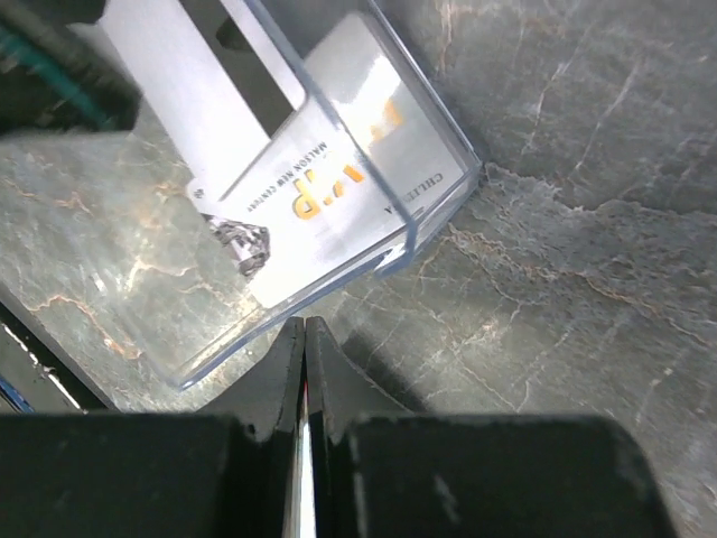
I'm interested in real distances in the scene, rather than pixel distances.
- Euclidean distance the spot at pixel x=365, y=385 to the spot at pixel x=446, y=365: 8 cm
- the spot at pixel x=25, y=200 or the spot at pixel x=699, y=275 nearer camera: the spot at pixel x=699, y=275
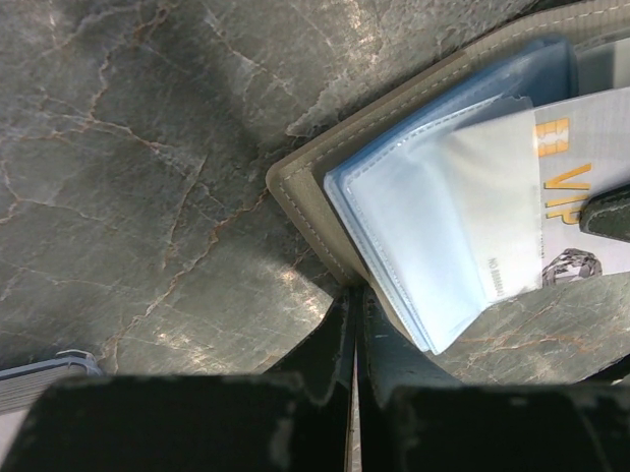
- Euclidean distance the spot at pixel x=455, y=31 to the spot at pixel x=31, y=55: 9 cm
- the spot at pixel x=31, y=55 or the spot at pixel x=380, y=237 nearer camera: the spot at pixel x=31, y=55
